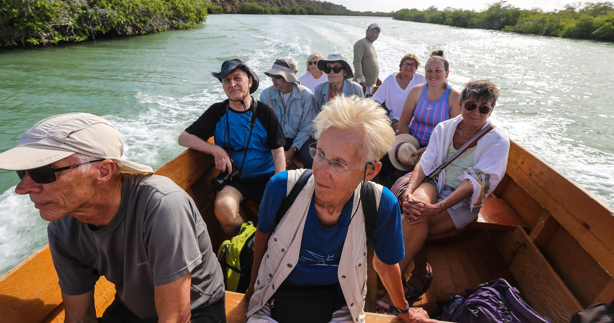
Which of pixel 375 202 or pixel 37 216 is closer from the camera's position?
pixel 375 202

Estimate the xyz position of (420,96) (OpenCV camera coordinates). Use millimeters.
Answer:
(1090, -626, 2879)

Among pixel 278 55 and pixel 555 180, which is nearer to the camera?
pixel 555 180

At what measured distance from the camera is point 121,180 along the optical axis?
3.57ft

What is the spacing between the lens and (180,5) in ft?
64.8

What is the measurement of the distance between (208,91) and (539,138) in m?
7.97

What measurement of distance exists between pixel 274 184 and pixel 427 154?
1398 millimetres

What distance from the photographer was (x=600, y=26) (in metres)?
21.5

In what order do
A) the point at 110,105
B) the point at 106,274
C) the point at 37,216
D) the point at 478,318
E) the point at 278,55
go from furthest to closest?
the point at 278,55
the point at 110,105
the point at 37,216
the point at 478,318
the point at 106,274

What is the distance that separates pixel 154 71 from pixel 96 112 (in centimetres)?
378

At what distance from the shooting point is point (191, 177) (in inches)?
92.9

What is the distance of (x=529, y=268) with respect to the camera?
1.91m

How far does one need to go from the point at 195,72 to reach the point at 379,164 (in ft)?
32.1

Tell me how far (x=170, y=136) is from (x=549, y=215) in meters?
5.59

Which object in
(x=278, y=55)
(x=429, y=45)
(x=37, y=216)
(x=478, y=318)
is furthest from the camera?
(x=429, y=45)

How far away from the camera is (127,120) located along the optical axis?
6.01 meters

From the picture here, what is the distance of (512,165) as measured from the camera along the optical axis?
2.45 meters

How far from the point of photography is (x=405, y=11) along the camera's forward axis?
52938 mm

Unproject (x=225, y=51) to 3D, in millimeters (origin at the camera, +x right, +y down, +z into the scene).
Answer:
(-3468, -4659, 12742)

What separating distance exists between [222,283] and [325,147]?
765 millimetres

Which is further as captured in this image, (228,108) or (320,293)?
(228,108)

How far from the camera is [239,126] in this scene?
2.30 meters

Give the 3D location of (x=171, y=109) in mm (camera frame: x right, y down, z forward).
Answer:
(-3010, -1147, 6699)
